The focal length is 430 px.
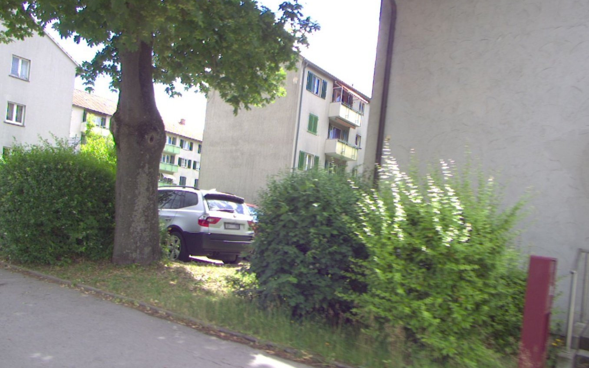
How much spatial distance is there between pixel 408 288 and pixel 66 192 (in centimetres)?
591

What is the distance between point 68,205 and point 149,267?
1.71 m

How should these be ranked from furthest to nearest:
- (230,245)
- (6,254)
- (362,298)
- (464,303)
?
(230,245)
(6,254)
(362,298)
(464,303)

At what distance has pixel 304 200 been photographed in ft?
17.3

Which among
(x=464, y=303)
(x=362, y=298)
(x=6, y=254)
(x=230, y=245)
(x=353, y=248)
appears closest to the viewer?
(x=464, y=303)

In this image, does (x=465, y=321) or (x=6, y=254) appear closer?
(x=465, y=321)

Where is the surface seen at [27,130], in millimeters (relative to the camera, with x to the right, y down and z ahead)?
(-16125, -3091, 25763)

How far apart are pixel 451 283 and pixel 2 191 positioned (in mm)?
6998

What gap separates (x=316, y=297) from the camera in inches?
201

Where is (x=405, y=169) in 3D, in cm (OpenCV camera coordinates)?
(195, -24, 770)

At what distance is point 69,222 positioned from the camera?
7.25 m

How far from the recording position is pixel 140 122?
7.30m

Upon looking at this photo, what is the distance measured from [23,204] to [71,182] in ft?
2.72

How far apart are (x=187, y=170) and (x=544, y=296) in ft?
222

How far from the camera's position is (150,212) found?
741cm

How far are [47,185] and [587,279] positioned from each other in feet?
27.1

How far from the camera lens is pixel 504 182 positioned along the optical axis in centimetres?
662

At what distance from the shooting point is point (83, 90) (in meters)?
8.01

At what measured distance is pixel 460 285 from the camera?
413 centimetres

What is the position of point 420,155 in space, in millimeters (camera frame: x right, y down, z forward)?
(2173, -457, 7561)

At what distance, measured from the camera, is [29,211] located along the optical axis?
692cm

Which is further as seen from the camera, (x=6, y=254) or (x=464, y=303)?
(x=6, y=254)
